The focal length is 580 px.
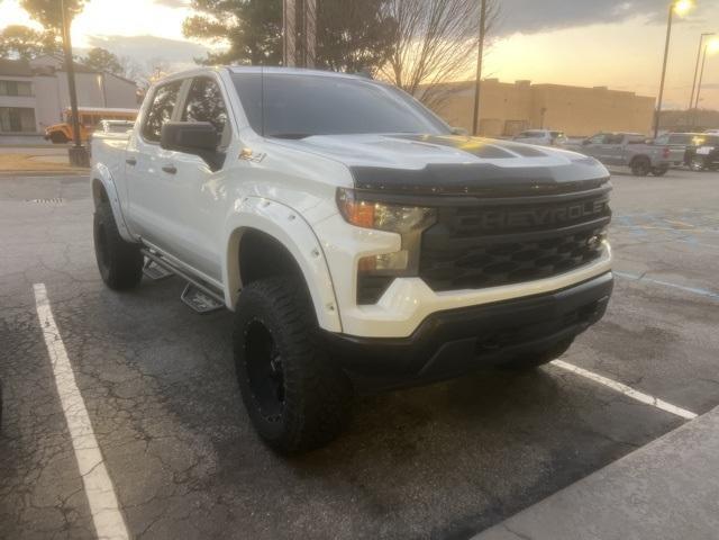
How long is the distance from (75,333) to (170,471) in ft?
7.22

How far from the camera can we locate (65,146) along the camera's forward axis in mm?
33500

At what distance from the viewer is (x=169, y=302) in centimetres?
528

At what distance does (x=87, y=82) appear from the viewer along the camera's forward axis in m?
57.7

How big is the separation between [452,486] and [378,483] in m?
0.34

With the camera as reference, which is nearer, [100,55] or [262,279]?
[262,279]

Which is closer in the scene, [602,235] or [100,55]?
[602,235]

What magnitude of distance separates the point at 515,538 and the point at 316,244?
1.42m

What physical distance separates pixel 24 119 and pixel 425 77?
56.8 m

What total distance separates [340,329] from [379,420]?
1.12 meters

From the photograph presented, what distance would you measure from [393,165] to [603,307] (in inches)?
58.4

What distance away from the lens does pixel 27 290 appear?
5523 millimetres

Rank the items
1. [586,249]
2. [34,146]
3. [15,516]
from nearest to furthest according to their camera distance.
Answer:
[15,516] → [586,249] → [34,146]

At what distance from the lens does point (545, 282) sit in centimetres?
266

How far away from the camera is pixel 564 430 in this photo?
10.5 feet

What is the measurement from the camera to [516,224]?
2.53 meters

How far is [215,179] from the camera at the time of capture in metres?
3.29

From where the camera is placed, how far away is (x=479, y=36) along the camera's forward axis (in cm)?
1398

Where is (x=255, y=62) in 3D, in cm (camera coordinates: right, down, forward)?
(-500, -997, 2791)

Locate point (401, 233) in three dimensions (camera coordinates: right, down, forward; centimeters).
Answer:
(17, -15, 232)

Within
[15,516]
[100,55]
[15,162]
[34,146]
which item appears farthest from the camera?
[100,55]

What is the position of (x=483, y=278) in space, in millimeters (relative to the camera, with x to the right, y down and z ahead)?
(536, 36, 2504)

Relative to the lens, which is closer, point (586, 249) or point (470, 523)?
point (470, 523)
